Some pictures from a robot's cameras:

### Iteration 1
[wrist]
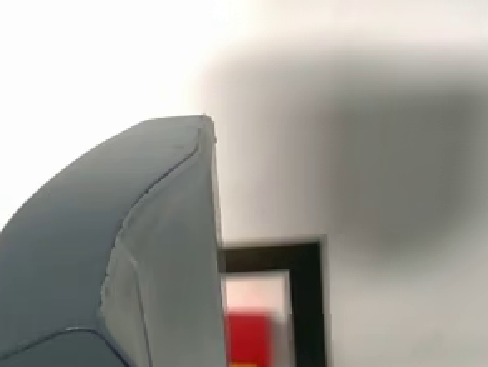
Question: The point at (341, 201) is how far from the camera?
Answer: ~11.0 inches

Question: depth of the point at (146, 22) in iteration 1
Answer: ~9.5 inches

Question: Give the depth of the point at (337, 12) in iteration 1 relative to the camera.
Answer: ~9.5 inches


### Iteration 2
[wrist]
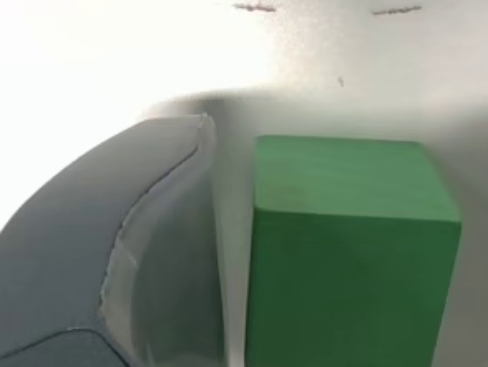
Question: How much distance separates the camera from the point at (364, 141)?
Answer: ~5.8 inches

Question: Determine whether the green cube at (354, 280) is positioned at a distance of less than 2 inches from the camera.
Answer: no

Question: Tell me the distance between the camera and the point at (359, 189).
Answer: ~4.9 inches

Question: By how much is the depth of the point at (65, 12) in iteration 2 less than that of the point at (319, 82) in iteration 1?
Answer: 4.4 inches

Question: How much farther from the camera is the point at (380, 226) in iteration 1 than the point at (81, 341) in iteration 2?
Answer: 8.3 inches

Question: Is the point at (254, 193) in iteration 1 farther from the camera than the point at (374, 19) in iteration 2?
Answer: yes

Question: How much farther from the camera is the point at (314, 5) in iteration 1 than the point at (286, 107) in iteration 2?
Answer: 3.4 inches

